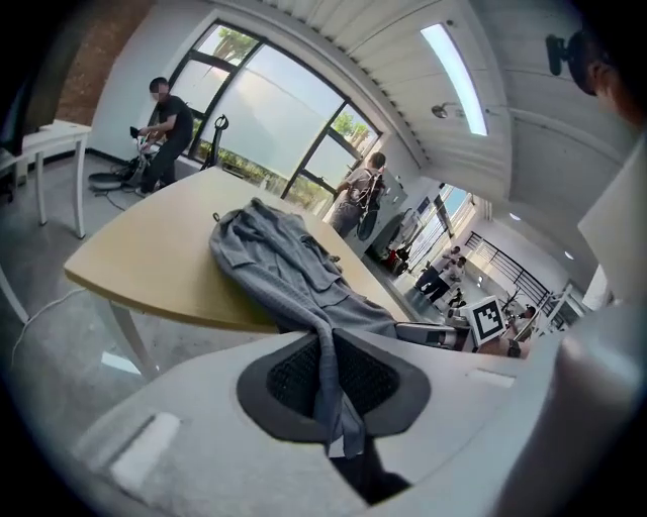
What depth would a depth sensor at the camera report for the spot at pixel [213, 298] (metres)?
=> Approx. 0.22 metres
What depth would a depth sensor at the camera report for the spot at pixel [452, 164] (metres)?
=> Approx. 2.10 metres
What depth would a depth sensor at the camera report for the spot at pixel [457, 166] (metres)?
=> Approx. 2.03 metres
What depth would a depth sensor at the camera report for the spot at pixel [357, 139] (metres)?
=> Approx. 2.39 metres
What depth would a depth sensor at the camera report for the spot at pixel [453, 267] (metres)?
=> Approx. 3.44 metres
